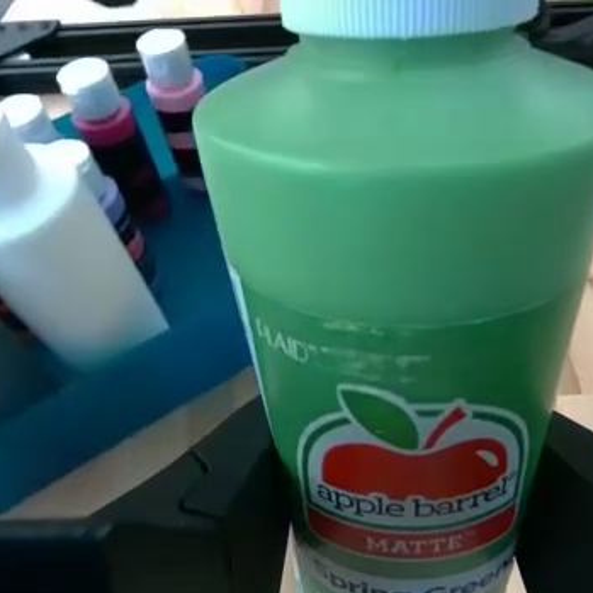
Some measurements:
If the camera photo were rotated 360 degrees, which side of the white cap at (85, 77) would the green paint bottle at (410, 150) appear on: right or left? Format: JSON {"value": "right"}
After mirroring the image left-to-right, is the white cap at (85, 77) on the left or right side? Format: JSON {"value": "right"}
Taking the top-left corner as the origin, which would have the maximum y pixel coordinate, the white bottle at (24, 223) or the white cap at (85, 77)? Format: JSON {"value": "the white bottle"}
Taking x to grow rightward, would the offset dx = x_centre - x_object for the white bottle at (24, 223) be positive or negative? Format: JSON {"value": "positive"}
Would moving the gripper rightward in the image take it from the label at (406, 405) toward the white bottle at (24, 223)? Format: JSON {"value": "no"}
